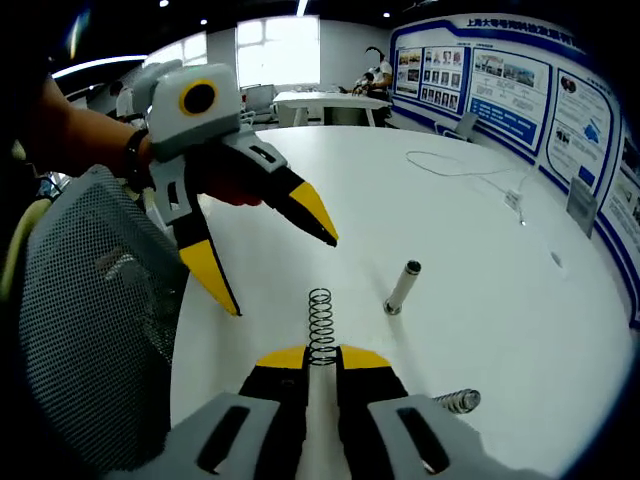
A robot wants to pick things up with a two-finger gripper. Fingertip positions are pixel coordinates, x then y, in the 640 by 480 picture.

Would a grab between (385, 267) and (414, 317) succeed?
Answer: Yes

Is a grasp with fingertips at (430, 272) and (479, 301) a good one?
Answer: No

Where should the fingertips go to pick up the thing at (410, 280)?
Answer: [[369, 288], [429, 292]]

